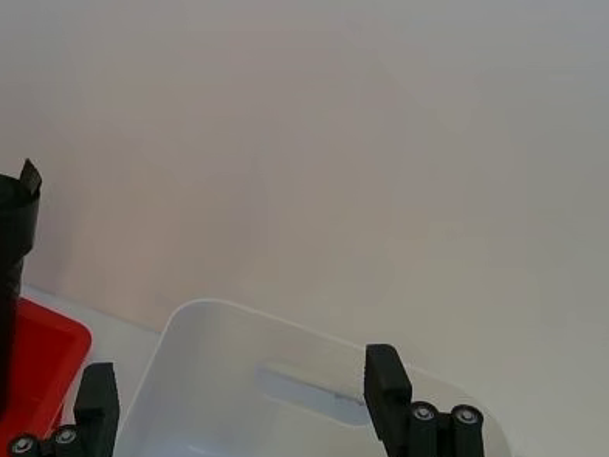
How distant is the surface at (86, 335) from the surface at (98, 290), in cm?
My estimate is 10.9 cm.
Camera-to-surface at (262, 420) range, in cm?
Approximately 39.5 cm.
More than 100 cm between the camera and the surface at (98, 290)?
No
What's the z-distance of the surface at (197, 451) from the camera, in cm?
Maybe 39.9 cm.
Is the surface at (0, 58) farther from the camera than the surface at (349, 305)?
No
